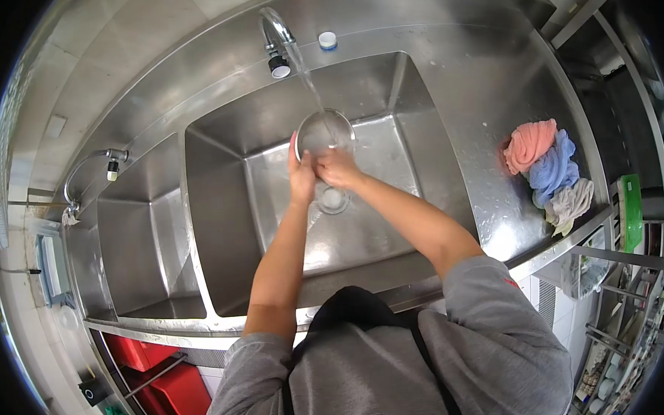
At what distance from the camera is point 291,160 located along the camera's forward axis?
0.444m

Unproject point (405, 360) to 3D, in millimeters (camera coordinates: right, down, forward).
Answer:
(68, 144, 174)

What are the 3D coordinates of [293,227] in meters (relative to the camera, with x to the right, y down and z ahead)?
(-0.065, 0.033, 0.388)

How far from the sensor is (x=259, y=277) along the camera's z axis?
338mm

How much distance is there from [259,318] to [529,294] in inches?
73.44

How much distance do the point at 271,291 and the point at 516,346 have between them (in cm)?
31.8

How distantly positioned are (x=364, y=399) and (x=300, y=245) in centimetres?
27.8

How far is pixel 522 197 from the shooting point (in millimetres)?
384

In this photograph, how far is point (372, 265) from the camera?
804 mm

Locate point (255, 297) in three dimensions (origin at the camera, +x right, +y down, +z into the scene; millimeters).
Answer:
(-117, 137, 319)

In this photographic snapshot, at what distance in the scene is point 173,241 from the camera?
888 millimetres

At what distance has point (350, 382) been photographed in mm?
166

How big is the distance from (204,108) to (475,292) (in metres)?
0.675

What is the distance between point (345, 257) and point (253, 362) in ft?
2.020

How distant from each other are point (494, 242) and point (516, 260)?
8.0 cm

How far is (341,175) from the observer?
1.406ft

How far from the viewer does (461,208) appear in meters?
0.457

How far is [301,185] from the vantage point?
0.424m
